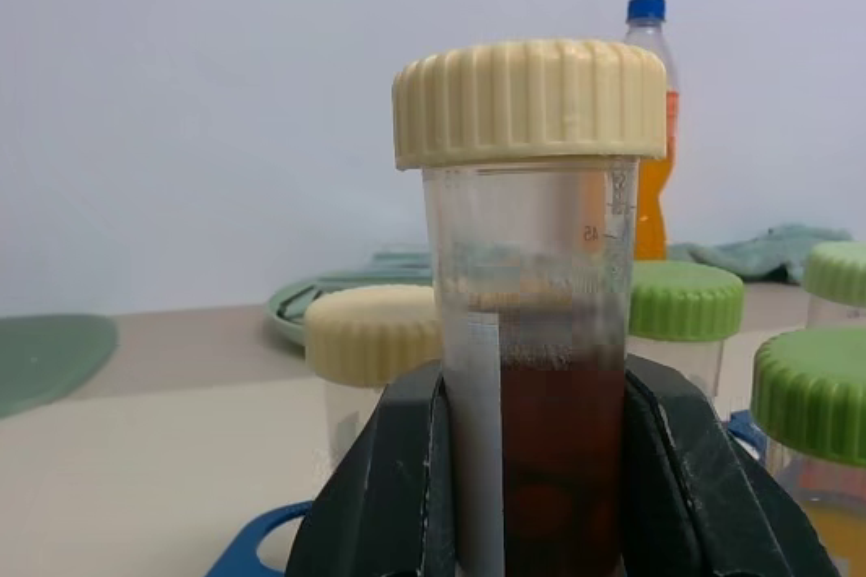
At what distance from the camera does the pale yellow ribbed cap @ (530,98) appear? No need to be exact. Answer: 7 centimeters
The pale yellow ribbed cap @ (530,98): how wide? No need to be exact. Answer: 1 centimeter
